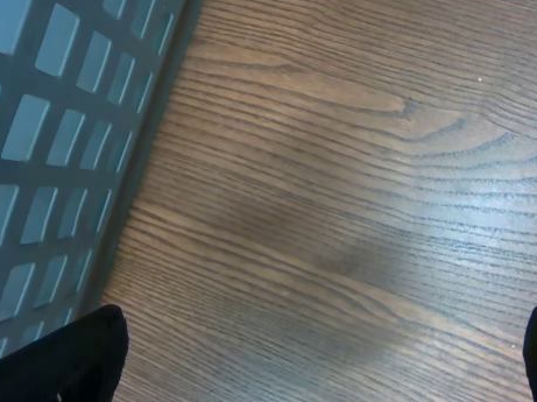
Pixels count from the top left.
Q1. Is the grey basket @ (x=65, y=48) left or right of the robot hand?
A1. left

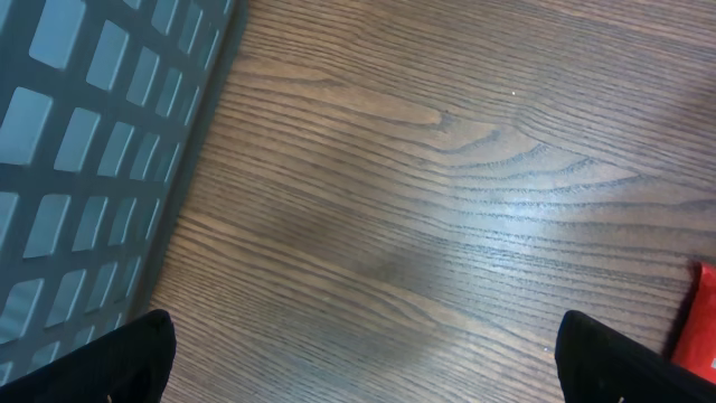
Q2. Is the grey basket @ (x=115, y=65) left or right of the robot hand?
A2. left

